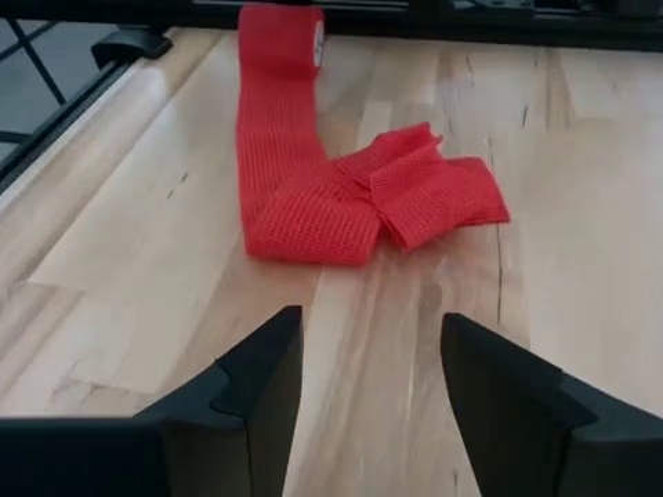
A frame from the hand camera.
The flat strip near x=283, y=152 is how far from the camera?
Around 247 mm.
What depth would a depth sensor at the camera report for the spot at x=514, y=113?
Somewhere near 272 mm.
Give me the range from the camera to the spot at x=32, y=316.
I'd estimate 186 mm.
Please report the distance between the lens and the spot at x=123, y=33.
The camera is 347 mm from the spot at x=123, y=33.
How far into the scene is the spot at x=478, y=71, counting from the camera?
Roughly 307 mm.
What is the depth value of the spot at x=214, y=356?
I'd estimate 171 mm.
